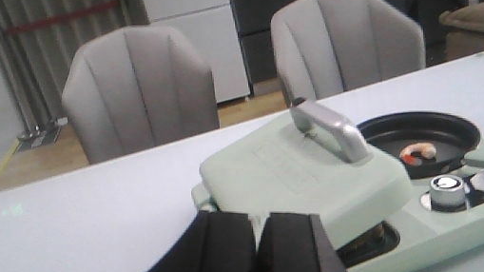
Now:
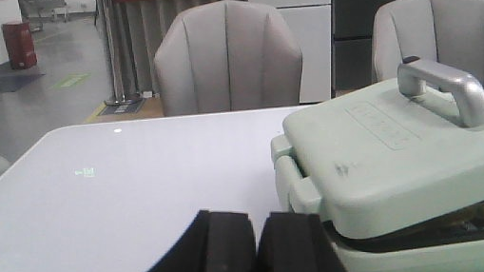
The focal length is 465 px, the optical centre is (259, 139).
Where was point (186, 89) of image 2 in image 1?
[102, 121]
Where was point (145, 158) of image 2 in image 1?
[73, 220]
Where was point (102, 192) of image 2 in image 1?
[37, 269]
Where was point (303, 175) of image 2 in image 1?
hidden
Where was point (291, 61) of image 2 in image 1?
[201, 77]
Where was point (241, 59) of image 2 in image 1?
[151, 83]
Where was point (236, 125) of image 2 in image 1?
[158, 164]
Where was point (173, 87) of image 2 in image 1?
[88, 121]
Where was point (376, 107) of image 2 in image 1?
[278, 146]
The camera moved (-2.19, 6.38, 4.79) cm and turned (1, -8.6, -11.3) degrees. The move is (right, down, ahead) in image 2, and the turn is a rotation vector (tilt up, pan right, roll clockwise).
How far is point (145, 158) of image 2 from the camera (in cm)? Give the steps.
Match in image 1: (73, 220)
Lens distortion: small
Corrected for the turn = (73, 220) rotated by (-1, 8.6, 11.3) degrees = (137, 195)
Parallax in y = 195 - 158 = 37 px
Pixels from centre = 195 - 139 = 56 px
Depth = (focal length × move down - pixels from centre × move ahead) / parallax = (465 × 6.38 - 56 × 4.79) / 37 = (2966.7 - 268.24) / 37 = 2698.46 / 37 = 72.9 cm
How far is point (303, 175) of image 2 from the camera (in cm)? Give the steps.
Match in image 1: hidden, so can't triangulate
Depth ≈ 46.5 cm
